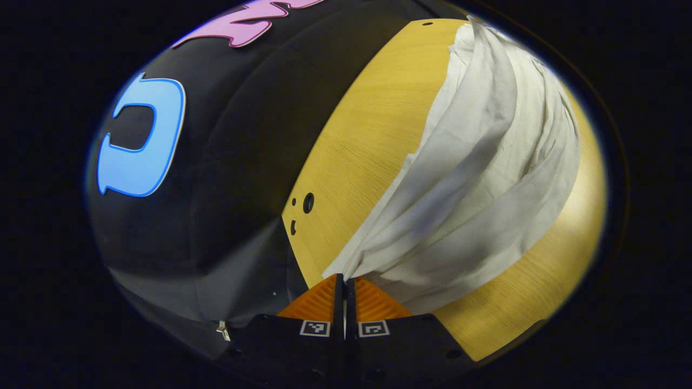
Q: Estimate the camera's range to the spot at pixel (327, 248). (in cm) Digits only.
A: 32.4
Q: the depth at the spot at pixel (288, 135) (cm)? Digits only.
A: 41.0
Q: The spot at pixel (344, 87) is how far from the spot at pixel (323, 92) (cm)? Digits only.
A: 8.2
Q: In this picture, how far from the camera is the spot at pixel (311, 317) (cm)? Digits only.
A: 7.2
Q: Depth to the spot at pixel (323, 92), please. (in cm) Digits only.
A: 37.9
Q: Distance of the spot at pixel (344, 87) from the lens (cm)? Digits only.
A: 41.1
Q: Identify the one closer to the camera: the spot at pixel (267, 285) or the spot at pixel (337, 201).
A: spot at pixel (337, 201)
Q: How far do you reckon the spot at pixel (267, 285) is from the spot at pixel (337, 201) (cm)? Digits only.
A: 46.2
